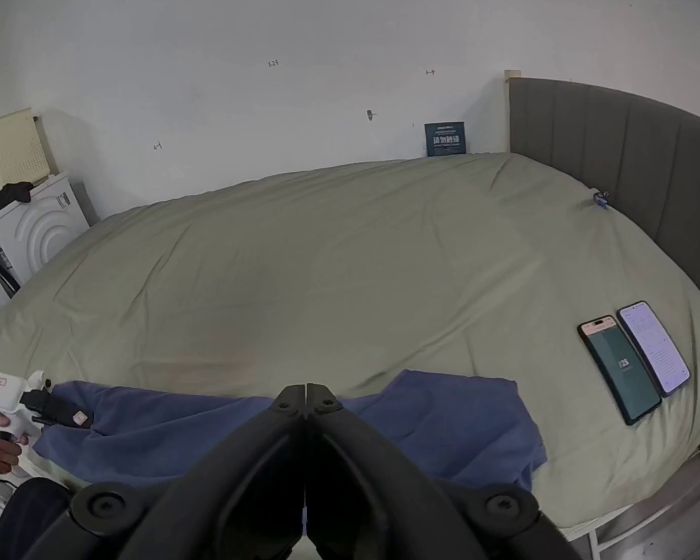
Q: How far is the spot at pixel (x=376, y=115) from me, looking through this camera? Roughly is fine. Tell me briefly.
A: That's 41 inches.
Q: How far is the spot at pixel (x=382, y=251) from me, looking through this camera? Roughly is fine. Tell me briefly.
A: That's 21 inches.
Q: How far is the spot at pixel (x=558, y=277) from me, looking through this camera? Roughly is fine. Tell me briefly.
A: That's 16 inches.
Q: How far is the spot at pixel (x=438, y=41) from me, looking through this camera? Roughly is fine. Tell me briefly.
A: That's 33 inches.
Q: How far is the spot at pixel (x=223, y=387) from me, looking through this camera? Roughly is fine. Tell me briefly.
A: That's 13 inches.
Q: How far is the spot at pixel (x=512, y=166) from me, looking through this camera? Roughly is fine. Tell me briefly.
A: That's 32 inches.
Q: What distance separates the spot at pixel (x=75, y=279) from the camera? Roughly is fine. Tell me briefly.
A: Somewhere near 24 inches.
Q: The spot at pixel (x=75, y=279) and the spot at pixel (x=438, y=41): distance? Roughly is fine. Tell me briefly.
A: That's roughly 61 inches.
